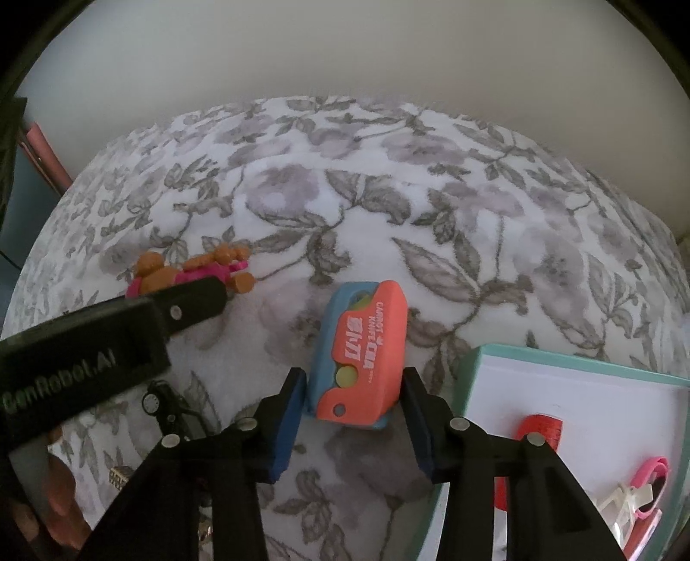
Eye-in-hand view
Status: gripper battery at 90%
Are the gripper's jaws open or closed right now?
The jaws are partly open, with an orange-and-blue object between their tips.
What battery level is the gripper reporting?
The gripper battery is at 90%.
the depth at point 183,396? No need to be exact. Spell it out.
Thirteen centimetres
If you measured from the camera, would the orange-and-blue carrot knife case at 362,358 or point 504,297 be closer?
The orange-and-blue carrot knife case at 362,358
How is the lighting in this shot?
Rather dim and soft
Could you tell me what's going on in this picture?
A black gripper has its two jaws on either side of a small orange-and-blue object lying on a floral fabric surface. A white tray with a teal rim holds a few items on the right, including something red and something with a pink loop. Some fingers and a brown-and-pink object can be seen on the left.
